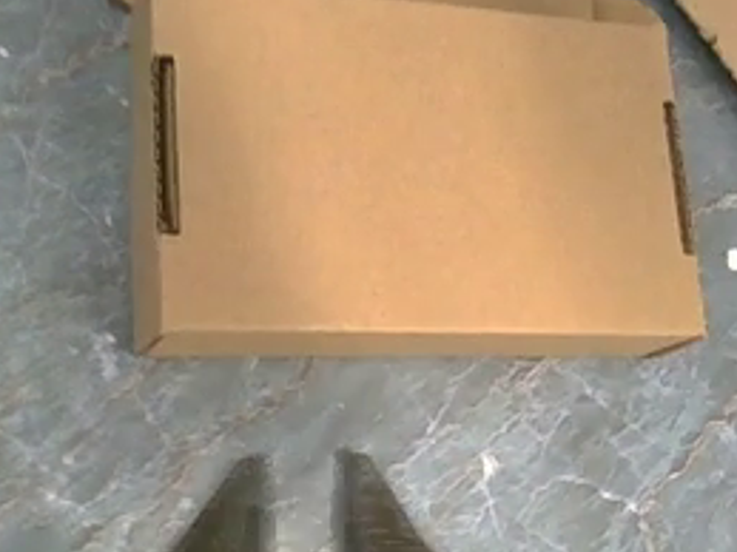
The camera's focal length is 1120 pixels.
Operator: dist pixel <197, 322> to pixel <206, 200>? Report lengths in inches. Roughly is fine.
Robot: approximately 1 inch
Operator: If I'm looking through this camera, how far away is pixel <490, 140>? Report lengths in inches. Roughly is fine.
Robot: approximately 10 inches
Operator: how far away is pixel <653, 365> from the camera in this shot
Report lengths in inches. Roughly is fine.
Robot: approximately 12 inches
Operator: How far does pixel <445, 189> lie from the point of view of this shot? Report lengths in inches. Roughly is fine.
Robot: approximately 10 inches
